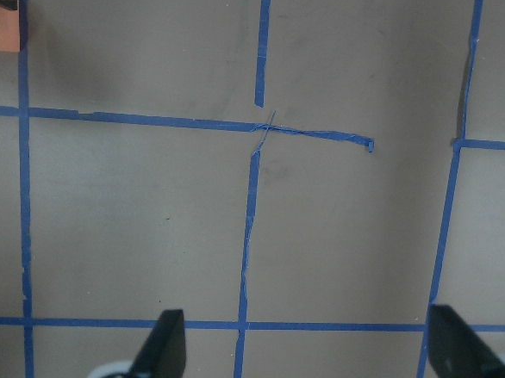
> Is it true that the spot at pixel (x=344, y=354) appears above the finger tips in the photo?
No.
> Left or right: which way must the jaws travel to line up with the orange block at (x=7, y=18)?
Going by the photo, left.
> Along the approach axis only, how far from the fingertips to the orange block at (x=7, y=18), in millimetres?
238 mm or so.
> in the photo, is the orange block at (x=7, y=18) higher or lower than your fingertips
The orange block at (x=7, y=18) is higher in the photo.
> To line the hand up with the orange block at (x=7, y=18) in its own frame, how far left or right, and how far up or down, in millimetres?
It's 270 mm to the left and 182 mm up.
